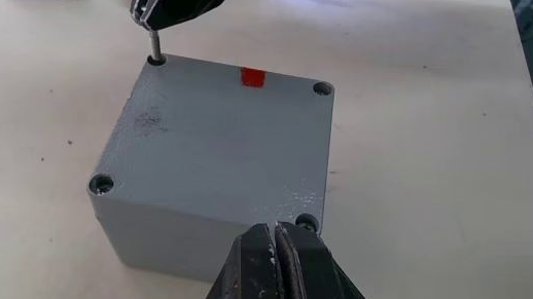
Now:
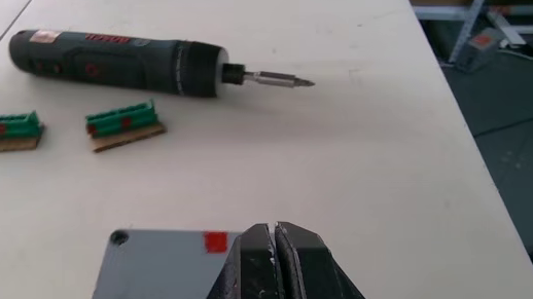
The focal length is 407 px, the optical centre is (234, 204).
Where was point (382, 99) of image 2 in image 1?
[438, 8]
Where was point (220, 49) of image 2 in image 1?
out of view
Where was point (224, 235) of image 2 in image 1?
[263, 74]
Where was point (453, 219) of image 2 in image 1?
[489, 130]
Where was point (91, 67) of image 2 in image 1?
out of view
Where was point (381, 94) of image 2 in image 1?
[438, 3]
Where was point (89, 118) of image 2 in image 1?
out of view
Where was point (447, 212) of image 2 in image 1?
[484, 122]
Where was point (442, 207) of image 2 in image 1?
[480, 117]
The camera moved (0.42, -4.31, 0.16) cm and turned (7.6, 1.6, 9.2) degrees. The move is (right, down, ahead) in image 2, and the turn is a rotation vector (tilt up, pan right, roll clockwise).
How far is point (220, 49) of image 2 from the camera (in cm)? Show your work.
Same point in image 1: out of view, so can't triangulate
Estimated depth ≈ 28.6 cm
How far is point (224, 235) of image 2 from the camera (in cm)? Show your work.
Same point in image 1: (263, 74)
Lens distortion: small
Without the rotation = (263, 74) rotated by (-7.6, -1.6, -9.2) degrees = (235, 129)
Parallax in y = 129 - 235 = -106 px
Pixels from centre = 129 - 204 = -75 px
Depth = (focal length × move down - pixels from centre × move ahead) / parallax = (407 × (-4.31) - (-75) × 0.16) / (-106) = (-1754.17 - (-12)) / (-106) = -1742.17 / (-106) = 16.4 cm
